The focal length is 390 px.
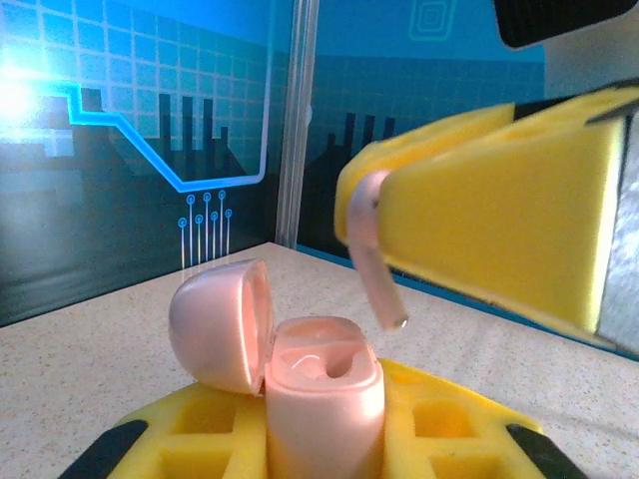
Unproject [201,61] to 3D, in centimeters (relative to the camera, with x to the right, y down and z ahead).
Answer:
(-19.2, -28.8, 62.7)

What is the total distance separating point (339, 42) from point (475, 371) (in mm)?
643

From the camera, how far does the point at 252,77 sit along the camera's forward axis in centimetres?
72.9

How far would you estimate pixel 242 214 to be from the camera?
799 millimetres

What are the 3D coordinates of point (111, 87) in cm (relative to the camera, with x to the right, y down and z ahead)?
(-28.1, -20.5, 51.9)

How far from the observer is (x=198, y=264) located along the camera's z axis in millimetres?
723

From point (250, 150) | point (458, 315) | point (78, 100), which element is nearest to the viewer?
point (78, 100)

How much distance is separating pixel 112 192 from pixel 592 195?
60.5cm

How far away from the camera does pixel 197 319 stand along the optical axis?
60 millimetres

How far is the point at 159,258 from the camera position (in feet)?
2.134

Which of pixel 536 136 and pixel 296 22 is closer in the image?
pixel 536 136

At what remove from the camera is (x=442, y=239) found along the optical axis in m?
0.066

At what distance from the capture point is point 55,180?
1.603 feet

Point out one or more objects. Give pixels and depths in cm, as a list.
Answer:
- pale pink charging case [324, 400]: 5.6 cm

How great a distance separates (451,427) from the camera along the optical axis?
6.6cm

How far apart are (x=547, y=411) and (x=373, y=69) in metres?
0.624

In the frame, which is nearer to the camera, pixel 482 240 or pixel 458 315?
pixel 482 240

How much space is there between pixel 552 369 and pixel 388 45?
1.968 ft
